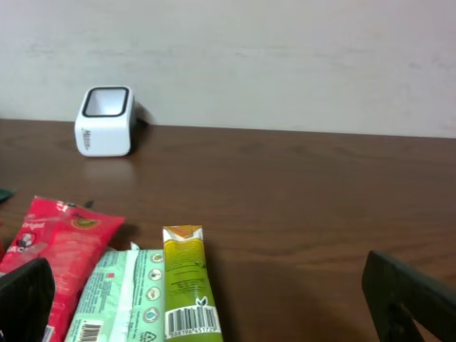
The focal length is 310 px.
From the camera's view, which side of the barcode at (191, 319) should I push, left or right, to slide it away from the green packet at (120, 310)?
left
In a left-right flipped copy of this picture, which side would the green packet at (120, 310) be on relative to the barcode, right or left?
right
